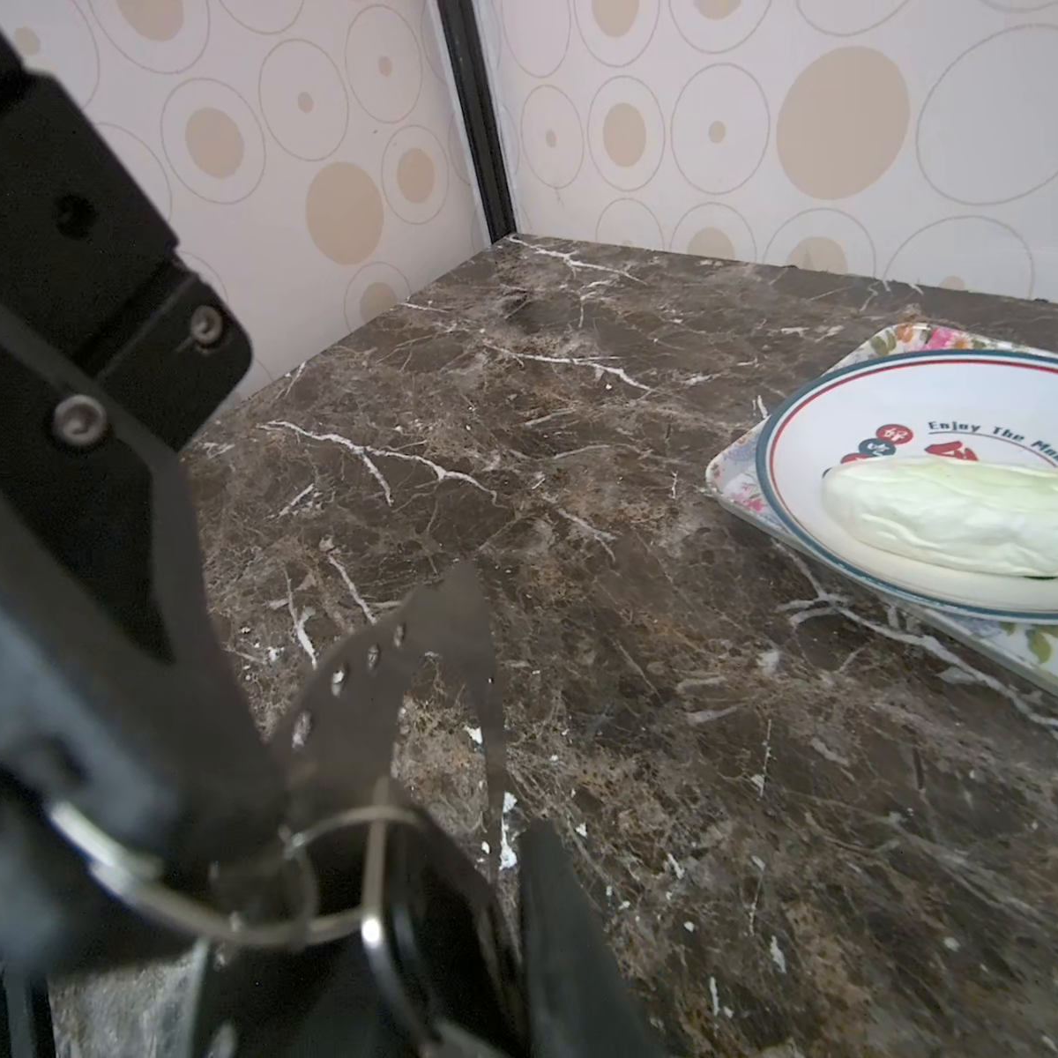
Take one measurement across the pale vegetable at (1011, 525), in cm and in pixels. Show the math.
Real size ≈ 4.5 cm
Opposite edges: (1007, 574), (1018, 466)
Size in pixels = √((1018 − 1007)² + (574 − 466)²) = 109 px
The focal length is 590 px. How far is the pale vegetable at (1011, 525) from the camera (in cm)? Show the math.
Depth = focal length × real size ÷ size in pixels = 590 × 4.5 ÷ 109 = 24.4 cm
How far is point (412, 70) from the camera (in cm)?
70.9
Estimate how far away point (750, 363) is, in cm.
45.8
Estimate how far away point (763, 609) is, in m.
0.310
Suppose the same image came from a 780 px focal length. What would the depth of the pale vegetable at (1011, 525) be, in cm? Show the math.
Depth = focal length × real size ÷ size in pixels = 780 × 4.5 ÷ 109 = 32.2 cm
